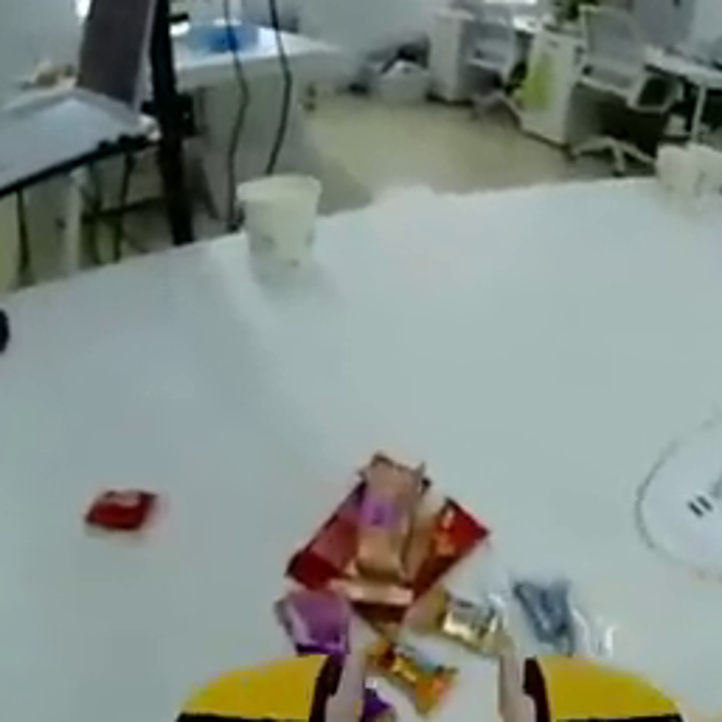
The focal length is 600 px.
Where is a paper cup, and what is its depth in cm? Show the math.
Location: (282, 206)
Opposite edges: (245, 220), (316, 220)
Apparent size = 316 - 245 = 71 px
Physical size ≈ 6.2 cm
Distance = focal length · physical size / apparent size = 600 · 6.2 / 71 = 52.4 cm
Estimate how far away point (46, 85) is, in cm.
152.5
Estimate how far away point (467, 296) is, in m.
0.526
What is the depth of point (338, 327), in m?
0.475
